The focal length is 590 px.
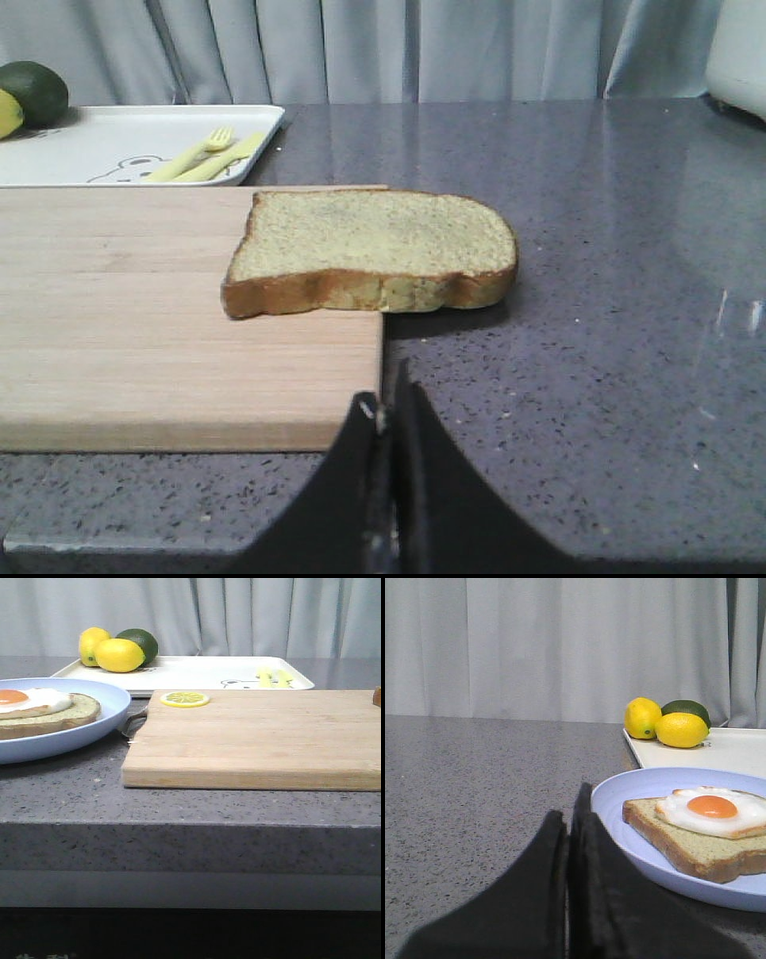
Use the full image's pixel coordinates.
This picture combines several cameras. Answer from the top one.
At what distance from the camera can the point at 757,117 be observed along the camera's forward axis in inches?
24.82

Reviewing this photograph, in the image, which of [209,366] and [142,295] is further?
[142,295]

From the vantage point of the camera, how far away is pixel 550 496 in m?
0.193

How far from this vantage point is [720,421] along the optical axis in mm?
223

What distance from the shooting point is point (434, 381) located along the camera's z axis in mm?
248

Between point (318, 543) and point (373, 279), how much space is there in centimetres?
19.8

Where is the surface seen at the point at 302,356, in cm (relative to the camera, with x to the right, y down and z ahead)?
(-3.1, 3.3, 23.8)

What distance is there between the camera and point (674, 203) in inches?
16.54

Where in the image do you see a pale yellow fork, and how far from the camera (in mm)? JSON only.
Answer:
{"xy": [192, 156], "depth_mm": 501}

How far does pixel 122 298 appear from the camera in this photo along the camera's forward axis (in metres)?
0.281

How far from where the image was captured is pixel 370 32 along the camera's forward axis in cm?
69.3

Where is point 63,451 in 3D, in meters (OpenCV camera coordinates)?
(-0.114, 0.064, 0.214)

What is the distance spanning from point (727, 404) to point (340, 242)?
17.9 centimetres

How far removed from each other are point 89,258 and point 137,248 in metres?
0.025

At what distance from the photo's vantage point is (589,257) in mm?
347

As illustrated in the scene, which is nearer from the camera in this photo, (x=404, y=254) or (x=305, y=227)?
(x=404, y=254)

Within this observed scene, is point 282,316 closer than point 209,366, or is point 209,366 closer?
point 209,366

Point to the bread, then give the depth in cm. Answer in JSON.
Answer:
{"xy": [374, 251], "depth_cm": 28.3}
